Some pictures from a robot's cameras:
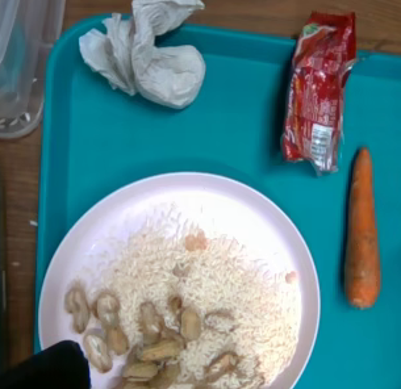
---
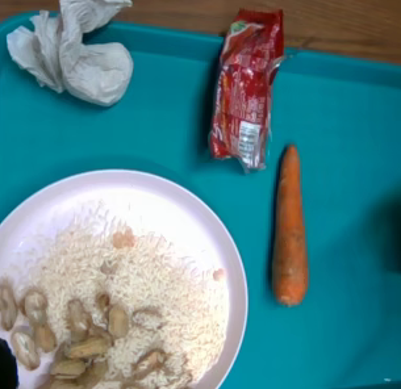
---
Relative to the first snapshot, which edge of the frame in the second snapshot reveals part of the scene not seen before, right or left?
Right.
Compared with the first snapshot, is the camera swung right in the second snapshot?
Yes.
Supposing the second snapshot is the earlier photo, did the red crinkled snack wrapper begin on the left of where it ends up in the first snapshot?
Yes.
